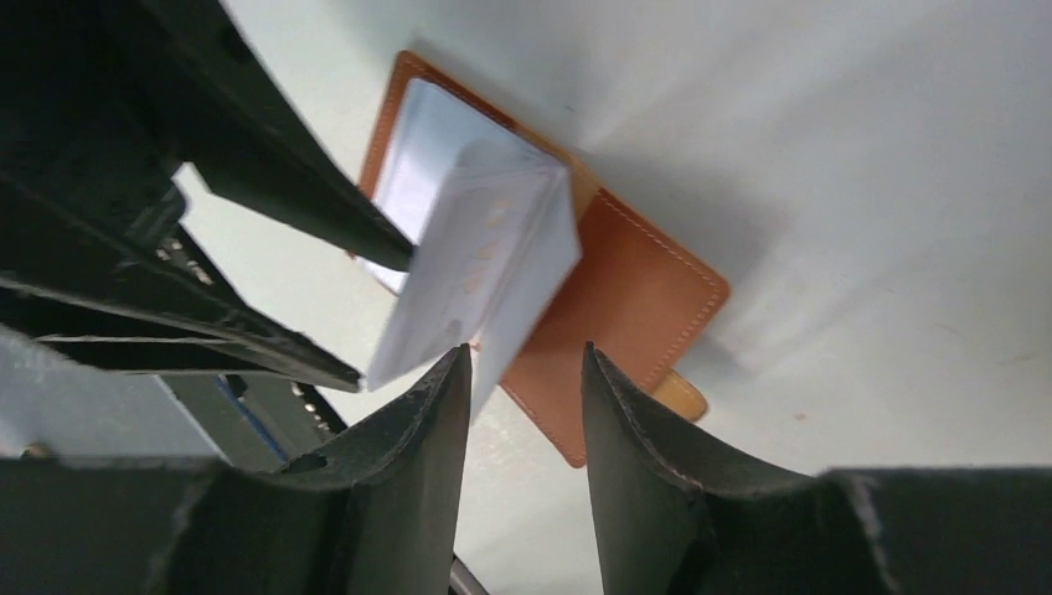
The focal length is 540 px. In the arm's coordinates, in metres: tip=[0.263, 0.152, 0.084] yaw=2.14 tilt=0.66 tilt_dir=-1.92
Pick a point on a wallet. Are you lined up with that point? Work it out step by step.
Wallet: at (640, 296)
Spot straight below the gripper: (602, 279)
Offset right in the picture ~ 0.016 m
Offset up in the picture ~ -0.005 m
Picture right, in the arm's axes = (cos(yaw), sin(yaw)) = (cos(2.14), sin(2.14)) = (-0.539, 0.842)
Picture up, in the arm's axes = (-sin(yaw), cos(yaw)) = (-0.842, -0.539)
Move = offset right * picture right + offset up * picture up = 0.016 * (-0.539, 0.842) + (-0.005) * (-0.842, -0.539) = (-0.004, 0.016) m
Target = tip + move = (0.263, 0.152) + (-0.004, 0.016) = (0.259, 0.168) m
Length of the move = sqrt((-0.004)**2 + 0.016**2) = 0.016 m
Lined up (within 0.02 m)? 0.016 < 0.02, so yes
